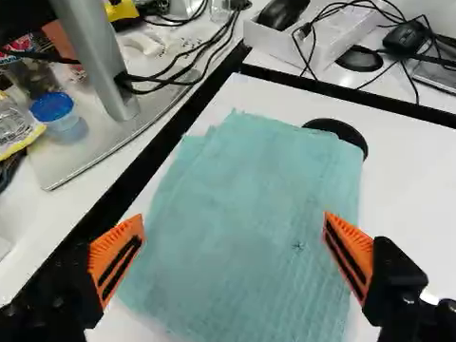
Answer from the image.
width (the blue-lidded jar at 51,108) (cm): 4.8
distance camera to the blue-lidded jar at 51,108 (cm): 34.7
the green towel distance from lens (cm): 18.8
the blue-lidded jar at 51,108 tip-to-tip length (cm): 9.0
